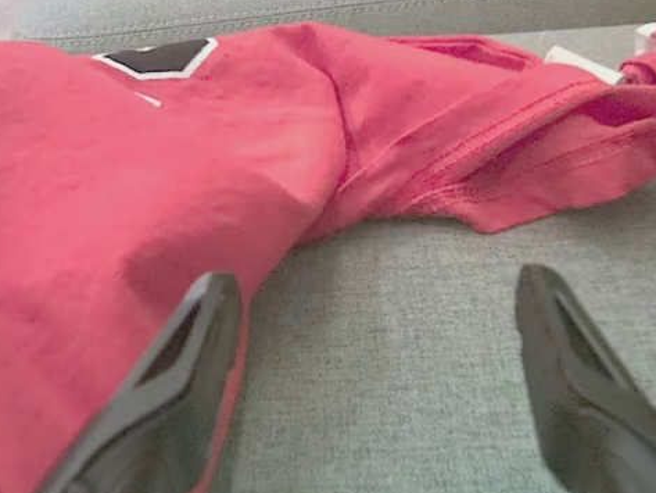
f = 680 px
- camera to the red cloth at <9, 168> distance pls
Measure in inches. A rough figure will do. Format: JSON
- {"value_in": 6}
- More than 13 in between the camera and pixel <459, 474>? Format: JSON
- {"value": false}
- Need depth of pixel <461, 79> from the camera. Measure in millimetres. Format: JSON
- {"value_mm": 215}
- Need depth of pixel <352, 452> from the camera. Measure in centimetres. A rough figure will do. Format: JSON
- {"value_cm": 15}
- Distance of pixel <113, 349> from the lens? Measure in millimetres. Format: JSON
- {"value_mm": 128}
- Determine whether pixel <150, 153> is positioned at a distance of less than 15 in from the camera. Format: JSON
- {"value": true}
